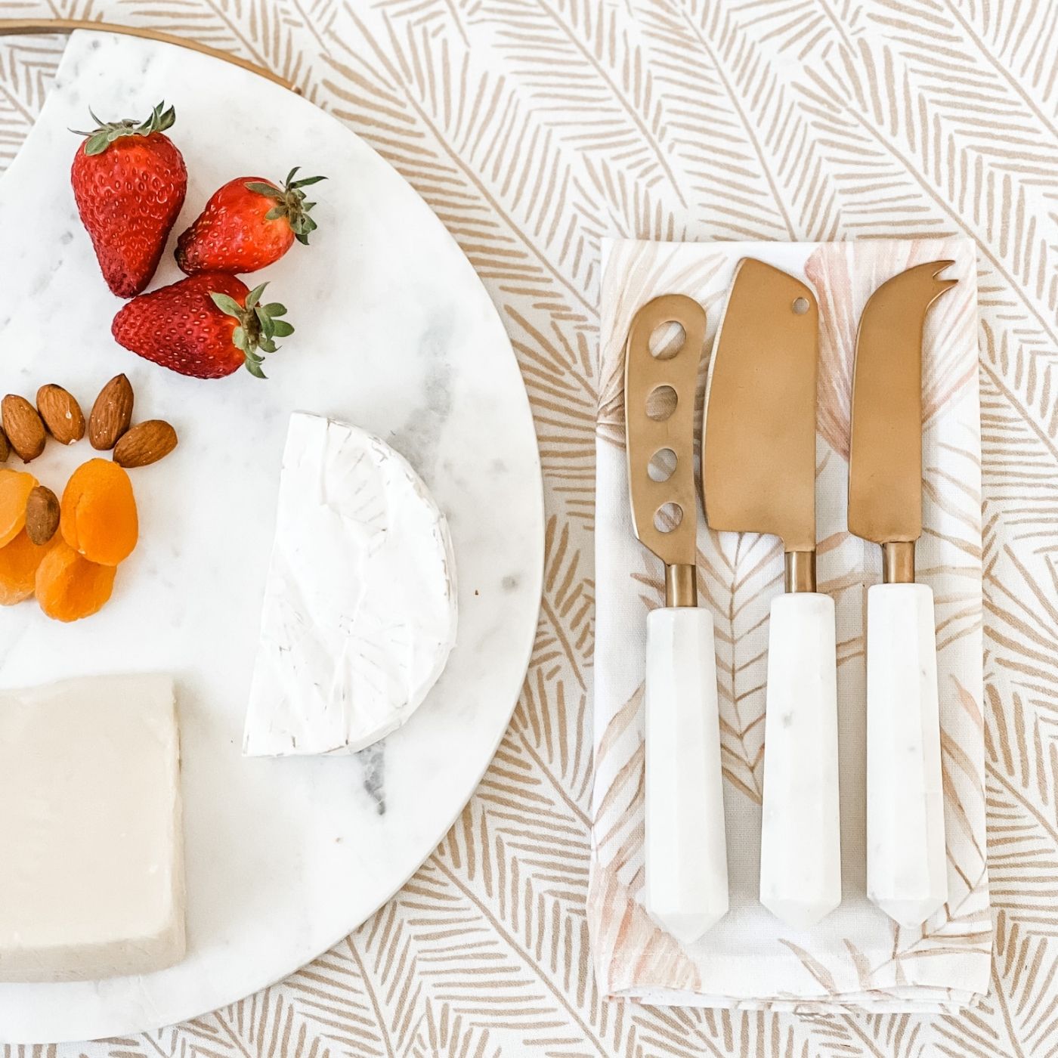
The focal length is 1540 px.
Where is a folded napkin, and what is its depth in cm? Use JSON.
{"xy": [742, 635], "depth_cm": 47.3}
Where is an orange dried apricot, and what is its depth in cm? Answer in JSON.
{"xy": [100, 512], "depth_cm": 46.1}
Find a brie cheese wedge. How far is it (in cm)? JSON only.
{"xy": [347, 595], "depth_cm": 44.7}
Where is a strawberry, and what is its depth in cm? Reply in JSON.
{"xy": [129, 196], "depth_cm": 45.2}
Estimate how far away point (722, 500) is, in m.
0.462
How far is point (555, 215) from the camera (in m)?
0.491
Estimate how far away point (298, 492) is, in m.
0.453
